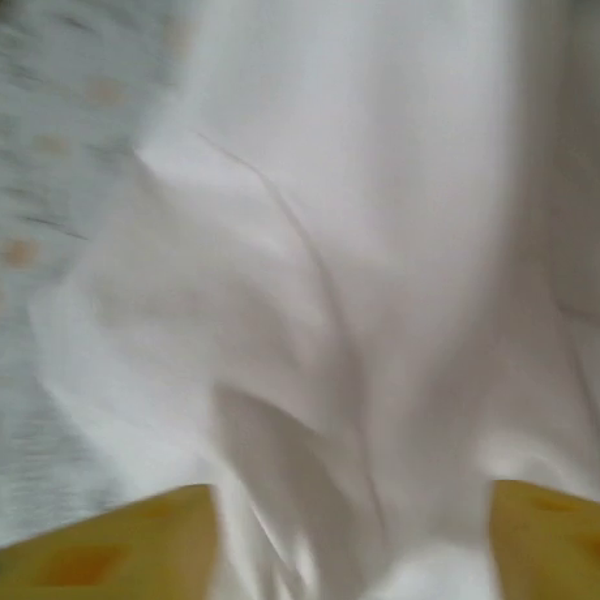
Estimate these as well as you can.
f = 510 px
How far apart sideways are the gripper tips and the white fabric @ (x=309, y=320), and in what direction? left 1.6cm
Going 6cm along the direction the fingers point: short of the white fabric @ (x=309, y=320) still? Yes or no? yes
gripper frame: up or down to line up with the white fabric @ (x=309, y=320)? down
